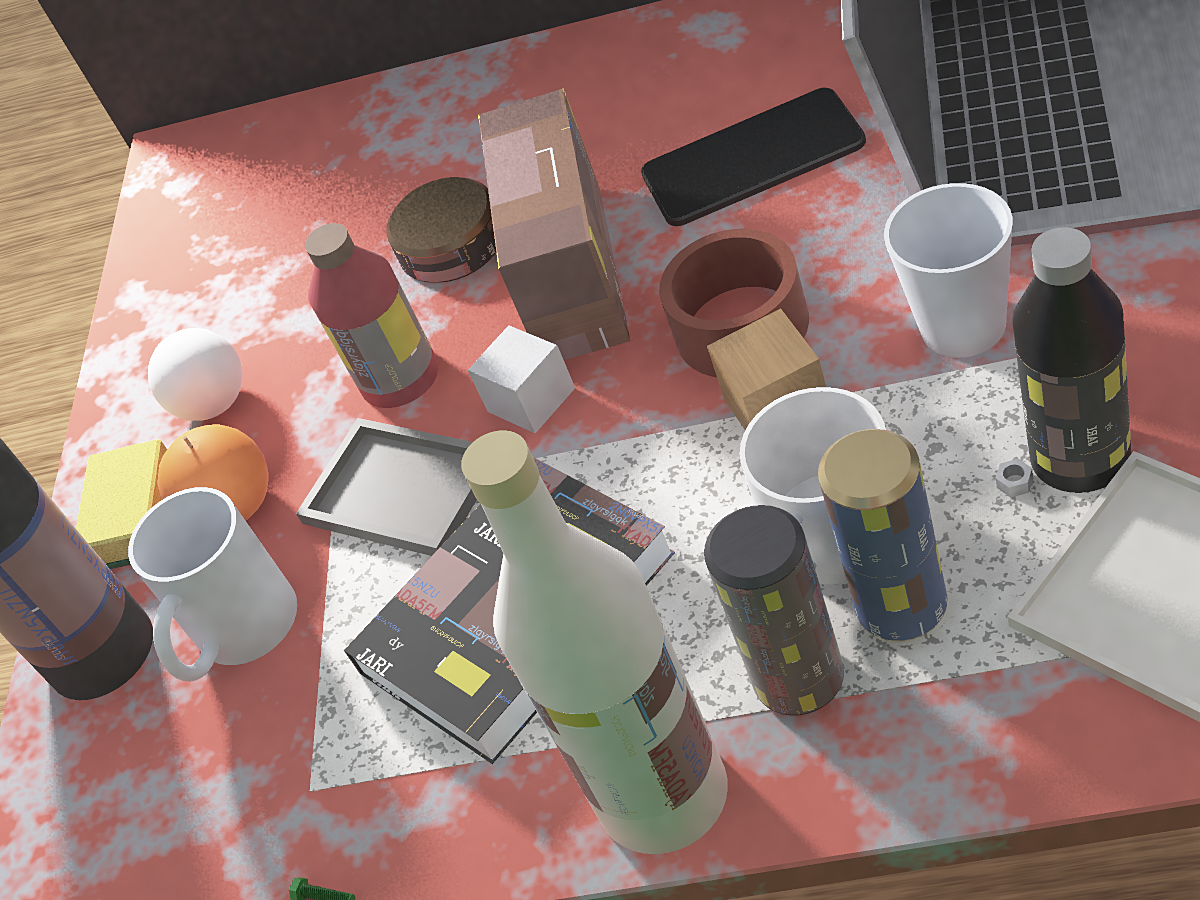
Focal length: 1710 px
shallower of the mug at x=217, y=594 and the laptop at x=1040, y=104: The mug
shallower of the surface at x=228, y=730 and the bottle at x=1072, y=367: The bottle at x=1072, y=367
shallower of the surface at x=771, y=576 and the can at x=443, y=230: The surface at x=771, y=576
shallower of the surface at x=710, y=340 and the surface at x=419, y=14: The surface at x=710, y=340
depth at the surface at x=594, y=530: 105.1 cm
camera depth of the surface at x=565, y=282: 113.8 cm
distance the bottle at x=1072, y=367 to the mug at x=217, y=594: 52.1 cm
